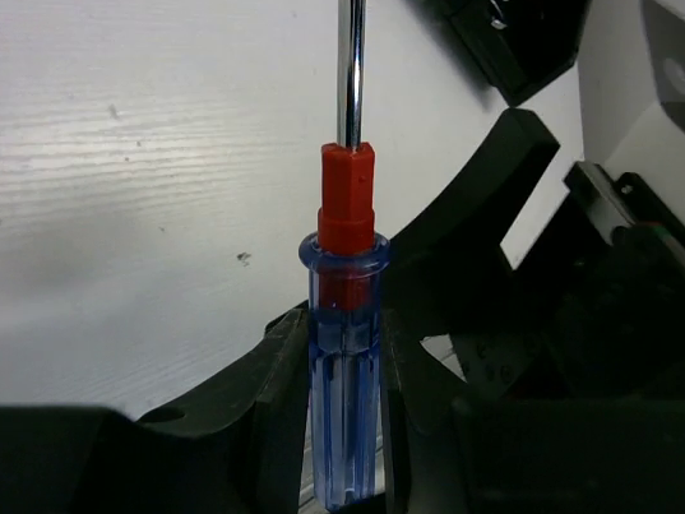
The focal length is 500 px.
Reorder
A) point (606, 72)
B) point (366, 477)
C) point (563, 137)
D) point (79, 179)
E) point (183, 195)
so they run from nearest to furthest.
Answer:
point (366, 477), point (79, 179), point (183, 195), point (563, 137), point (606, 72)

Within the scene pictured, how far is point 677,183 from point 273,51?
0.261 m

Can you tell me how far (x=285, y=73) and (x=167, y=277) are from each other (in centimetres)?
15.3

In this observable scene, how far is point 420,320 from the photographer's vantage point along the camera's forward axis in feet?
0.620

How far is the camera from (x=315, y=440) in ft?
0.462

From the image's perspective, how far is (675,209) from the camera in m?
0.132

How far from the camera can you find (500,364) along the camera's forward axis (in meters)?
0.175

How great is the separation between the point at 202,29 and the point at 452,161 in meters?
0.250

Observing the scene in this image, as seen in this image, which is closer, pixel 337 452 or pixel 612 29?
pixel 337 452

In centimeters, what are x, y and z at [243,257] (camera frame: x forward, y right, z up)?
(31.4, -6.2, 0.0)

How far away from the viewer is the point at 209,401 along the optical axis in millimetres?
81

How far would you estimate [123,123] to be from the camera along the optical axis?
26.4 cm

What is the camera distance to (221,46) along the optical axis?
11.78 inches

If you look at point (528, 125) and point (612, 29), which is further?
point (612, 29)

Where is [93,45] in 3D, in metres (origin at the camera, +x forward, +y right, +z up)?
(0.253, -0.124, 0.106)

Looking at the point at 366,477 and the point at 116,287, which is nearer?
the point at 366,477

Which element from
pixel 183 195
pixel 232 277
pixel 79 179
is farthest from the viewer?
pixel 232 277

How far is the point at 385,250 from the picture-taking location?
0.124 metres

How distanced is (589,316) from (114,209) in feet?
0.754

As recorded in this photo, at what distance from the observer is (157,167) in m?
0.276

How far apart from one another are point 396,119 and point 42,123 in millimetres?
252

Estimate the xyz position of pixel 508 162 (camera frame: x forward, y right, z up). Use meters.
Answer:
(0.151, 0.051, 0.029)

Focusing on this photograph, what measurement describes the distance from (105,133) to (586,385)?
0.807 feet
